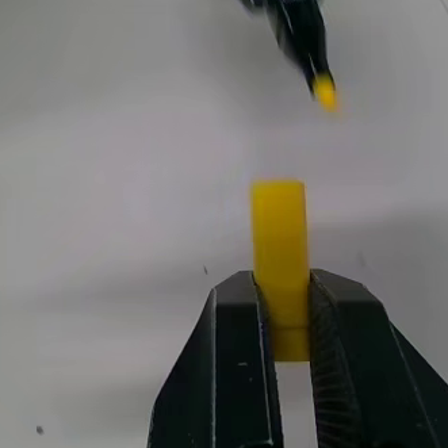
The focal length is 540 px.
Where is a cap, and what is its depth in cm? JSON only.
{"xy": [278, 252], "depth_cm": 9.1}
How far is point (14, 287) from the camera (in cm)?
17.7
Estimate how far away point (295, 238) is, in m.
0.09
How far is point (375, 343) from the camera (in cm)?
7.0
